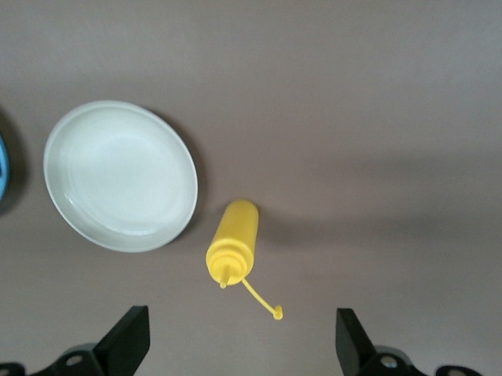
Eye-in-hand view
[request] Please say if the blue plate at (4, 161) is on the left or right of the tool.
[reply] Left.
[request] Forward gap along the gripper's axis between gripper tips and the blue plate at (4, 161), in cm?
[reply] 25.7 cm.
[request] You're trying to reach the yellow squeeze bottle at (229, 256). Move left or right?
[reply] Left.
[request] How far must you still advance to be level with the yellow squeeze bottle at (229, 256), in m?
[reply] 0.139 m.
